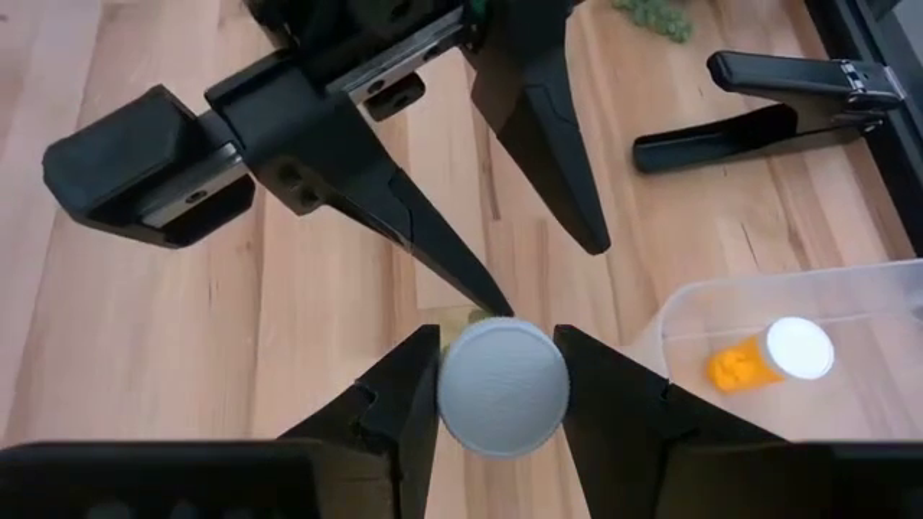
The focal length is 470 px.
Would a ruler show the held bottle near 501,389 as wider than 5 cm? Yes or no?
No
